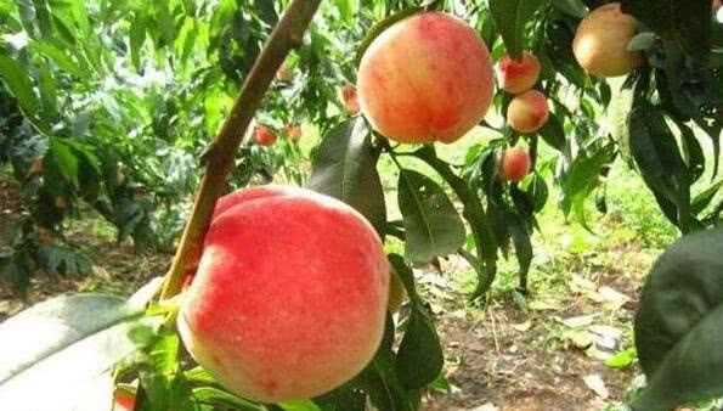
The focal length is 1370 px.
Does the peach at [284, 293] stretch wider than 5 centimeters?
Yes

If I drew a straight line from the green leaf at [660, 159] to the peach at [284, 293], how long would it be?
42.1 centimeters

